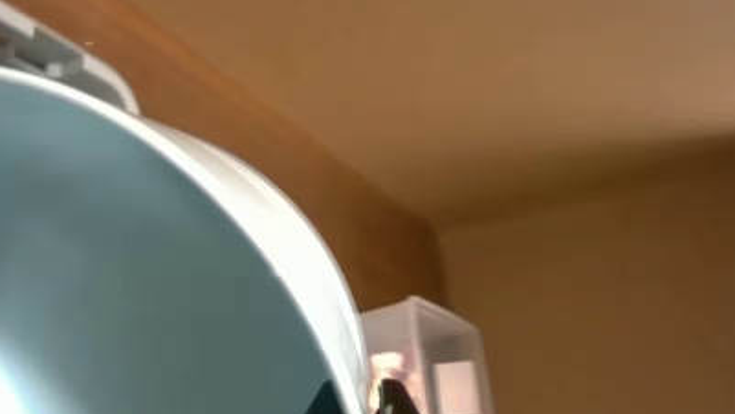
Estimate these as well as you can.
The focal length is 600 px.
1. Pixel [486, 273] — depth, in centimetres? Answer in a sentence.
The camera sees pixel [486, 273] at a depth of 114 centimetres.
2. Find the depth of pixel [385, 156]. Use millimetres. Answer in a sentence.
From the viewpoint of this photo, pixel [385, 156] is 827 millimetres away.
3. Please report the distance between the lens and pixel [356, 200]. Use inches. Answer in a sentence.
Relative to the camera, pixel [356, 200] sits at a depth of 33 inches.
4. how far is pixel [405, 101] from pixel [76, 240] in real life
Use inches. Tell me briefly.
Straight-line distance, pixel [76, 240] to pixel [405, 101]: 23 inches.
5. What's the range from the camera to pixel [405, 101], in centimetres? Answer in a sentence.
Relative to the camera, pixel [405, 101] sits at a depth of 69 centimetres.
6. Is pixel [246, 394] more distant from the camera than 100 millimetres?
yes
